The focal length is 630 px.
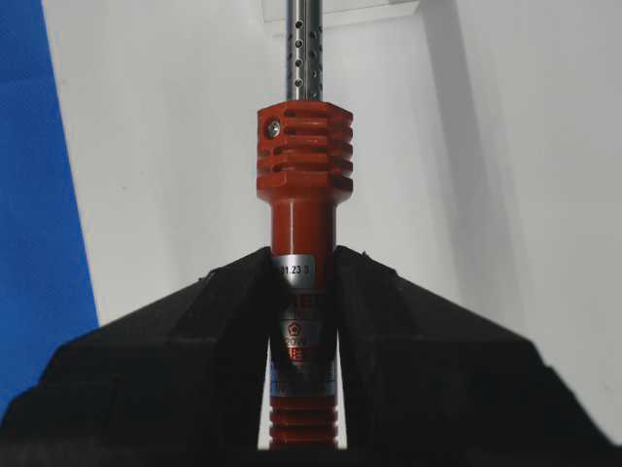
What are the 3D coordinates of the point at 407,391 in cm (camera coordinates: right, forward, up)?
(1.2, 7.4, -1.8)

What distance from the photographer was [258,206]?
246 millimetres

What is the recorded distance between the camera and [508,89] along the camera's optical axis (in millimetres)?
240

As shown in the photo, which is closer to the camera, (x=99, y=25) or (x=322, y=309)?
(x=322, y=309)

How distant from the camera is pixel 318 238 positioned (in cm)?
14.9

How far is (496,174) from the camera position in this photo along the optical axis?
0.790 feet

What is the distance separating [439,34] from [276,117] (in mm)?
116

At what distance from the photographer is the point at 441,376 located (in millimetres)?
76

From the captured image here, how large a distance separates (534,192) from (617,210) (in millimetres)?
32

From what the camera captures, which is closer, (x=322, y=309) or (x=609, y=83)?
(x=322, y=309)

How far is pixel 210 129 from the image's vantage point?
0.245 metres

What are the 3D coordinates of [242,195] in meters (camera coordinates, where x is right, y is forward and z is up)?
(-0.025, 0.246, 0.019)

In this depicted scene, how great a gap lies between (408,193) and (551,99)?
64 mm

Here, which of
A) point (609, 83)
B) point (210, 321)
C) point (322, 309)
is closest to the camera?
point (210, 321)

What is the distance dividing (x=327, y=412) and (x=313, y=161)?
0.058 meters

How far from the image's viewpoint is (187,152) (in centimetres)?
24.6

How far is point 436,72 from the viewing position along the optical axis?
24.0cm

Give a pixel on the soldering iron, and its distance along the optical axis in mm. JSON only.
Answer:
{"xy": [303, 165], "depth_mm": 148}
